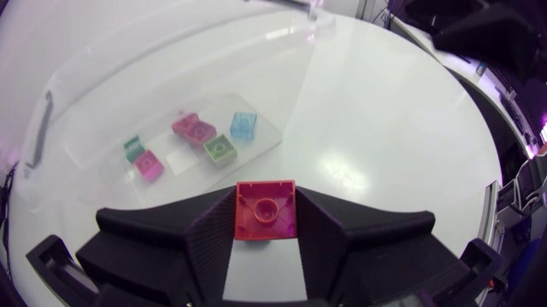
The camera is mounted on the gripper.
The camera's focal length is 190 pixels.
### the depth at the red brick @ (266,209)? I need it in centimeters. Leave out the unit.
9.9

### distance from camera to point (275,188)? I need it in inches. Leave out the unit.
4.0

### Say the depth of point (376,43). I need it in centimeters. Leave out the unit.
51.7

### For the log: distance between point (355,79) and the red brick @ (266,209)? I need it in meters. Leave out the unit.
0.375

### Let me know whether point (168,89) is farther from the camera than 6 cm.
yep

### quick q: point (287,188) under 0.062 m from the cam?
nope

